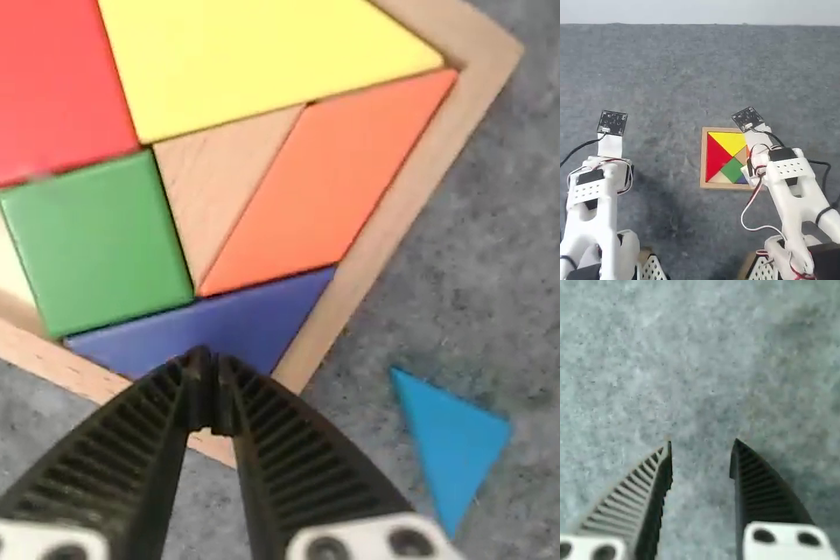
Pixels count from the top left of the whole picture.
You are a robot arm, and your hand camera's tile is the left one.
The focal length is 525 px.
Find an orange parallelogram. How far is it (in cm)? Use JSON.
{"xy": [334, 176], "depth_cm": 11.9}
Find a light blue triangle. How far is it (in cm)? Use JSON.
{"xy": [451, 437], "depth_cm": 13.7}
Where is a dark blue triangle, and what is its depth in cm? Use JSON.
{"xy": [204, 327], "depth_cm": 12.5}
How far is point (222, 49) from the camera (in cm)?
11.1
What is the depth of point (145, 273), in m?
0.119
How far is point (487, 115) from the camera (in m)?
0.127
